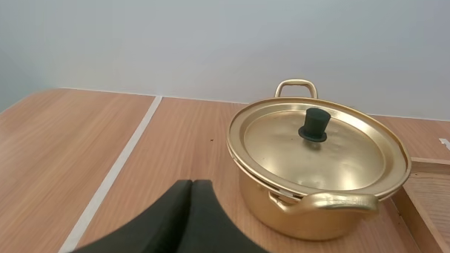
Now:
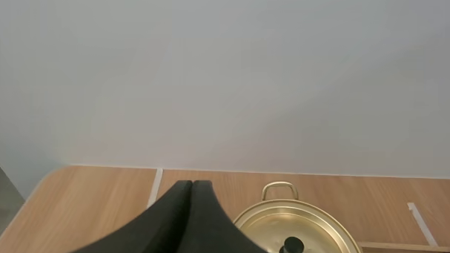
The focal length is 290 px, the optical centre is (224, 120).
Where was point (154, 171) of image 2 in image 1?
[152, 97]
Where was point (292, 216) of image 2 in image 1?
hidden
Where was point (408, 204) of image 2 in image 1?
[440, 139]
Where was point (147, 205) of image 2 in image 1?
[142, 121]
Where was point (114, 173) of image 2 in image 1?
[108, 97]
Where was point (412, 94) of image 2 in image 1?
[445, 2]
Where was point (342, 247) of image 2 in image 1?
[374, 136]
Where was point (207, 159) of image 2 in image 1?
[213, 86]
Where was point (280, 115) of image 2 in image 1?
[297, 26]
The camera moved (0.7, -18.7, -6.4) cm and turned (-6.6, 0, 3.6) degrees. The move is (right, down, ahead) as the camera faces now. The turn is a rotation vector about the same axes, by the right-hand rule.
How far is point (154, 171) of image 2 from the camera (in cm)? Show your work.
Same point in image 1: (152, 97)
Lens distortion: small
Corrected for the turn = (152, 97) rotated by (6.6, 0, -3.6) degrees = (149, 68)
Parallax in y = 68 - 171 = -103 px
Pixels from centre = 68 - 120 = -52 px
Depth = (focal length * move down - pixels from centre * move ahead) / parallax = (290 * (-18.7) - (-52) * (-6.4)) / (-103) = (-5423 - 332.8) / (-103) = -5755.8 / (-103) = 55.9 cm
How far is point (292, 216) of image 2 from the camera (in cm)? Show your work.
Same point in image 1: hidden, so can't triangulate
Depth by eye ≈ 40.0 cm
